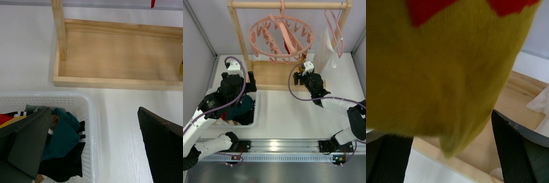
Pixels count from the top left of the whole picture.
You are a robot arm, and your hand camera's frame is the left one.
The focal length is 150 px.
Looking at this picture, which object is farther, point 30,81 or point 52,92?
point 30,81

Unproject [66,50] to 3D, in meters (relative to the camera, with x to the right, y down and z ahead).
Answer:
(-0.084, -0.135, 0.495)

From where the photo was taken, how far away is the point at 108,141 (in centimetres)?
45.2

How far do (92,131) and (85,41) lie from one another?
1.127ft

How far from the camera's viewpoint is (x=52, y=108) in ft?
1.33

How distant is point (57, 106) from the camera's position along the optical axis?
16.83 inches

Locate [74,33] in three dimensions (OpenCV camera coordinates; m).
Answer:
(-0.062, -0.216, 0.556)

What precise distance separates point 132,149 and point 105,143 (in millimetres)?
85

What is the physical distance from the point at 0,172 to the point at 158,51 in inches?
23.95

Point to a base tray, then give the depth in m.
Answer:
(120, 57), 0.542 m

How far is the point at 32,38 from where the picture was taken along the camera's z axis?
541 mm

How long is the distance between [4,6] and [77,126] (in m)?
0.55

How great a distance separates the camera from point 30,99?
38.4 centimetres

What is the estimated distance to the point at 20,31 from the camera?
21.46 inches

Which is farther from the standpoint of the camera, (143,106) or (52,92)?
(143,106)

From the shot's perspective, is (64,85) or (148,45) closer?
(64,85)

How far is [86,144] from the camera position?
1.221 ft

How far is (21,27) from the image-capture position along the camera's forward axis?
0.55m
